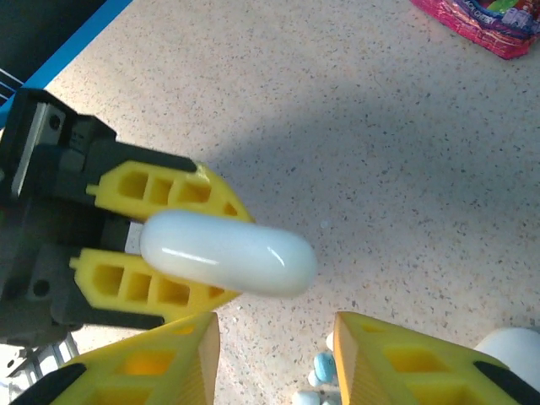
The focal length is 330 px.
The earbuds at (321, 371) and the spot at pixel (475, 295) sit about 131 millimeters from each other.
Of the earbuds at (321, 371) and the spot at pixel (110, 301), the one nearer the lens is the spot at pixel (110, 301).
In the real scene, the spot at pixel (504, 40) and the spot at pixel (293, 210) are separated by 231 millimeters, point to point.
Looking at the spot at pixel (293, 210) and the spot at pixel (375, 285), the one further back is the spot at pixel (293, 210).
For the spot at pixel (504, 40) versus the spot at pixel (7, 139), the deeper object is the spot at pixel (504, 40).
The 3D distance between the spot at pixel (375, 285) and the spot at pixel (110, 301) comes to 214 millimeters.
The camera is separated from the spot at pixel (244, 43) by 395 millimeters.
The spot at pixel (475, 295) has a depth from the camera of 247 millimeters.
